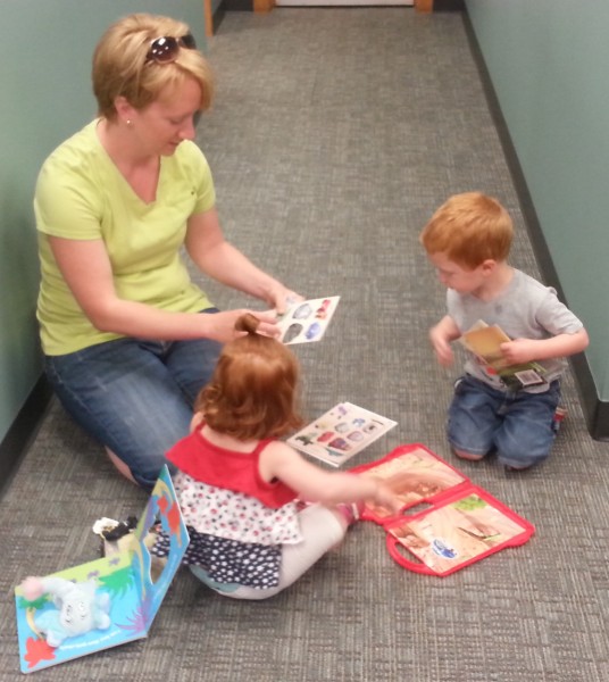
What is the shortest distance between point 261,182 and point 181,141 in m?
1.58

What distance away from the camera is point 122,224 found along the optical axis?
189 cm

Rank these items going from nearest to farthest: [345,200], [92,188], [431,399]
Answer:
1. [92,188]
2. [431,399]
3. [345,200]

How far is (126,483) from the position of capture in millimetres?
1996

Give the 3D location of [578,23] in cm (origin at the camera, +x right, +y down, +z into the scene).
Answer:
(76, -88, 244)

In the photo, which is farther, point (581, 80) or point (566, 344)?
point (581, 80)

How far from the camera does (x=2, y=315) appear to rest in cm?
199

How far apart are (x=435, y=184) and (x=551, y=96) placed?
0.66m

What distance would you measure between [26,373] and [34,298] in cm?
19

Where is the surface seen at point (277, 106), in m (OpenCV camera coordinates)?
(-0.12, -1.08, 4.07)

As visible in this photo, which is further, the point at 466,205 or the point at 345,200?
the point at 345,200

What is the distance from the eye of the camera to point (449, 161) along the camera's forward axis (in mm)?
3523

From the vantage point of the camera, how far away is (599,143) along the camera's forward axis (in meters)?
2.18

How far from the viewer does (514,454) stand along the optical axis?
1.98 m

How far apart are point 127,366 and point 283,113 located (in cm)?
234

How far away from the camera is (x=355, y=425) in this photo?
213 centimetres

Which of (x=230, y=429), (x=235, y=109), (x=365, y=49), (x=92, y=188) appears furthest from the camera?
(x=365, y=49)

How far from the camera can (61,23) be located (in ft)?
7.88

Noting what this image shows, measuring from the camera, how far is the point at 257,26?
515 cm

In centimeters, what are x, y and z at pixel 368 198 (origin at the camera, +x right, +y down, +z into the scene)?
(24, -53, 327)

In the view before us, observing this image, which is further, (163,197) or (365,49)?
(365,49)

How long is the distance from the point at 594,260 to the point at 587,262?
0.22 feet

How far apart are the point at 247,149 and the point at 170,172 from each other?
1.72 metres
